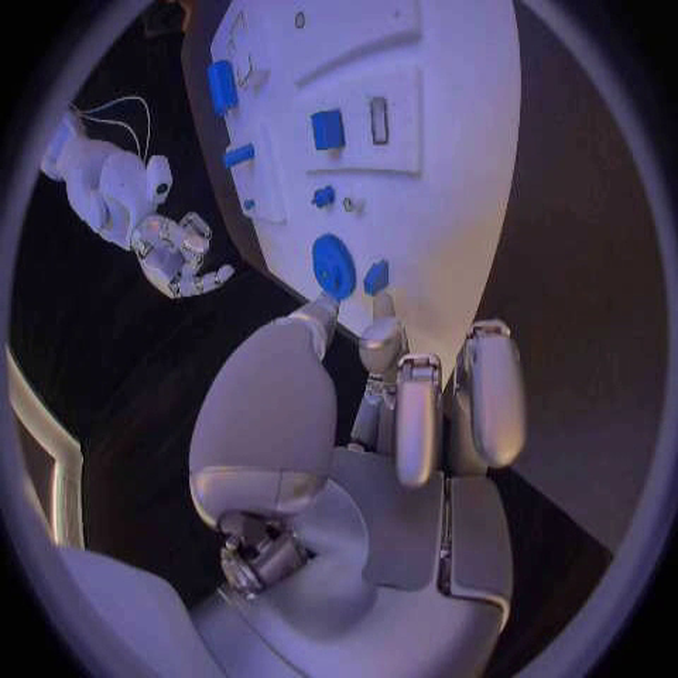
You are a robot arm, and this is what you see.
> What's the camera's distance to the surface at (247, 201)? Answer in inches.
11.6 in
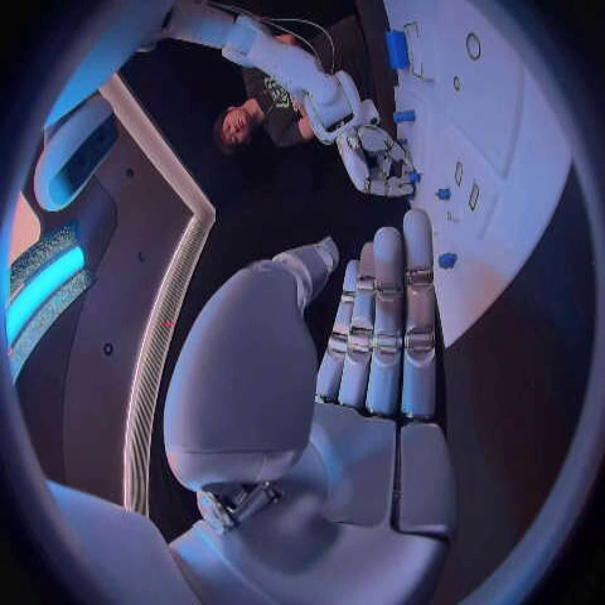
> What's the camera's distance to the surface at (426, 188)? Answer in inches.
9.4 in
